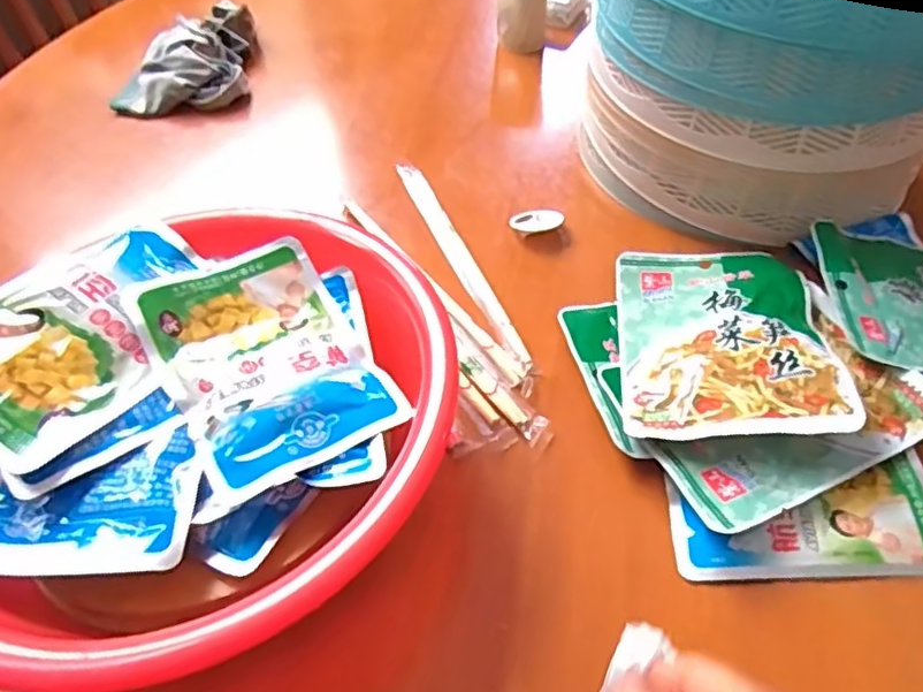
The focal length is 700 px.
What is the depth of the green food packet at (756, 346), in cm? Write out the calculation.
Opposite edges: (620, 411), (865, 411)
Physical size ~ 13.6 cm
Size in pixels = 865 - 620 = 245 px
Depth = focal length * physical size / size in pixels = 700 * 13.6 / 245 = 38.9 cm
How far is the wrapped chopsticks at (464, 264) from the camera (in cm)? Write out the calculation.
Opposite edges: (404, 164), (532, 382)
Physical size ~ 16.1 cm
Size in pixels = sqrt((532 - 404)**2 + (382 - 164)**2) = 253 px
Depth = focal length * physical size / size in pixels = 700 * 16.1 / 253 = 44.5 cm
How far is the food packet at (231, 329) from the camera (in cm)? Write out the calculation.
Opposite edges: (153, 366), (332, 296)
Physical size ~ 9.3 cm
Size in pixels = sqrt((332 - 153)**2 + (366 - 296)**2) = 192 px
Depth = focal length * physical size / size in pixels = 700 * 9.3 / 192 = 33.9 cm
